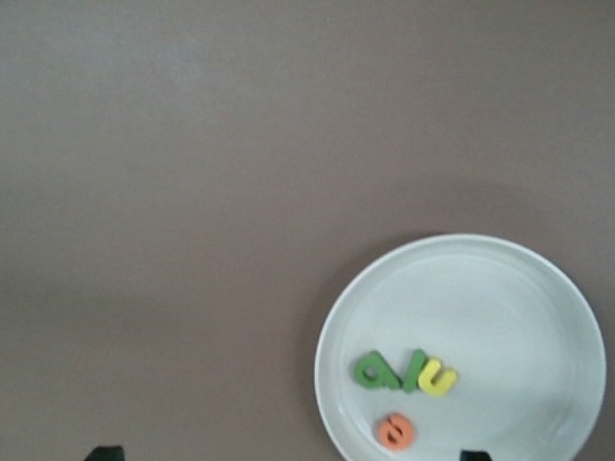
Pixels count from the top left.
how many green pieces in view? Two green pieces
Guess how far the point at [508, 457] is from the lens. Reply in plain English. 0.398 m or so.
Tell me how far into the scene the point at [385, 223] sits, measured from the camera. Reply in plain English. It's 0.400 m away.
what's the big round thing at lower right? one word Plate
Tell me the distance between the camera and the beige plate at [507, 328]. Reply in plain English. 0.393 m or so.
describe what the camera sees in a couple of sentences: A white round plate sits at the lower right of a plain brownish-grey surface. A few small coloured letter-like pieces in green, yellow and orange lie on it. Two dark tips, probably the gripper's, show at the bottom edge.
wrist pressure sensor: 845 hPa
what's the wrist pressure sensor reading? 845 hPa
